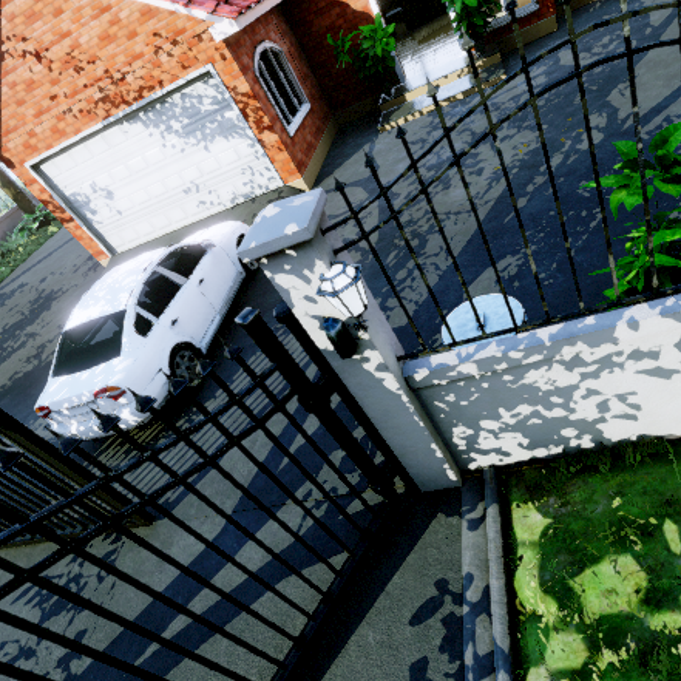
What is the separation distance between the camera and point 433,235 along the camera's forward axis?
23.0 feet

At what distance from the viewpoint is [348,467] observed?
468cm

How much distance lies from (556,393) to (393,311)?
311 centimetres

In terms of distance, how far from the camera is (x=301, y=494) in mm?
4718

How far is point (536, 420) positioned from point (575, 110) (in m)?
6.61

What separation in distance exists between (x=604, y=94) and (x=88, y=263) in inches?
541

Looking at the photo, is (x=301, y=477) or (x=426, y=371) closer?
(x=426, y=371)

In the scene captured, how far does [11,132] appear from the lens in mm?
11132

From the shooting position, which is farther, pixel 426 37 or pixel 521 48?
pixel 426 37

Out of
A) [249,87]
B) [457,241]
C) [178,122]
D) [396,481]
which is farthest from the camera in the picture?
[178,122]

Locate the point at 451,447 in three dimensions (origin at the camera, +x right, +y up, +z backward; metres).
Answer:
(0.89, -0.84, -3.82)

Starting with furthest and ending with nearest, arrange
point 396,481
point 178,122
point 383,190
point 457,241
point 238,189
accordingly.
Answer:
1. point 238,189
2. point 178,122
3. point 457,241
4. point 396,481
5. point 383,190

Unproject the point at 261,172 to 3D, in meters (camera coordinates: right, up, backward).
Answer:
(-1.61, 3.60, -10.82)

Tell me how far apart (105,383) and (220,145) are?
6.41 metres

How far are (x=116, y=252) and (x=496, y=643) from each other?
12610mm

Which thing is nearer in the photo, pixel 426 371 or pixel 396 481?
pixel 426 371

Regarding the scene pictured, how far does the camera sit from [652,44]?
1.87 meters

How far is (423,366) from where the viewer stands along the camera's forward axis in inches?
130

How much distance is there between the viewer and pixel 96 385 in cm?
612

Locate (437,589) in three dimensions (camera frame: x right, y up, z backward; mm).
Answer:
(712, -1778, -3478)

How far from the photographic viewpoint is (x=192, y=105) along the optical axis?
33.2ft

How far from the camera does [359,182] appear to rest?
32.4ft

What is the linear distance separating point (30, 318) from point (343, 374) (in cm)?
1295
